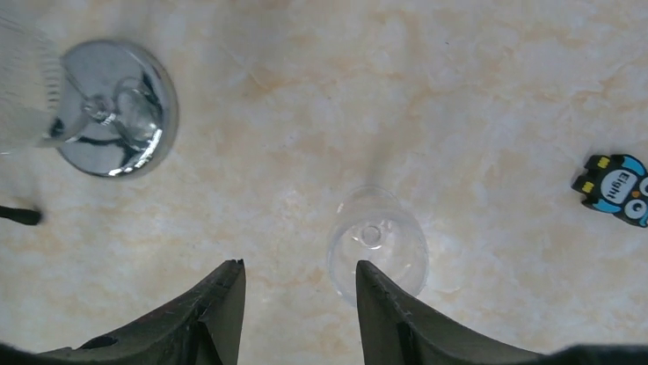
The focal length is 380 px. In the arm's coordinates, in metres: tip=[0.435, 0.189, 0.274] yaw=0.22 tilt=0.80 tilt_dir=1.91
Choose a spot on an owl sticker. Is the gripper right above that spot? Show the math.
Owl sticker: at (624, 191)
Where the gripper would land: (332, 214)
Offset right in the picture ≈ 0.269 m
Offset up in the picture ≈ 0.027 m
Picture right, in the arm's axes = (cos(yaw), sin(yaw)) = (cos(0.22), sin(0.22)) = (0.976, 0.218)
Picture up, in the arm's axes = (-sin(yaw), cos(yaw)) = (-0.218, 0.976)
Move = offset right × picture right + offset up × picture up = 0.269 × (0.976, 0.218) + 0.027 × (-0.218, 0.976) = (0.257, 0.085) m
New position = tip + move = (0.435, 0.189) + (0.257, 0.085) = (0.692, 0.274) m
Distance to move = √(0.257² + 0.085²) = 0.271 m
Lined up (within 0.02 m)? 0.271 ≥ 0.02, so no
